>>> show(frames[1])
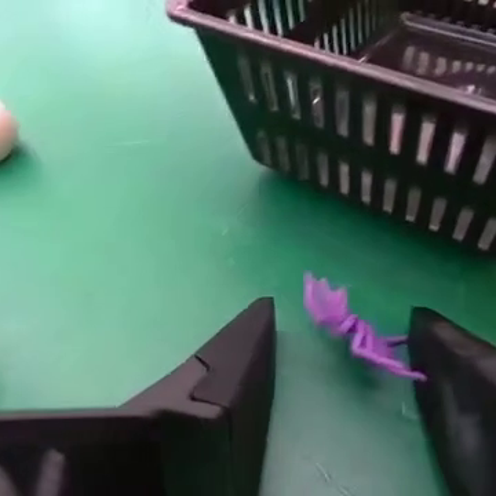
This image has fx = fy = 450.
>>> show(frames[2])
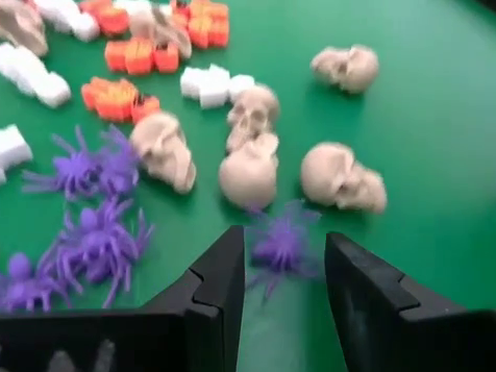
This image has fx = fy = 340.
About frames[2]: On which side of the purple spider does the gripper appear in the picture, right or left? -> right
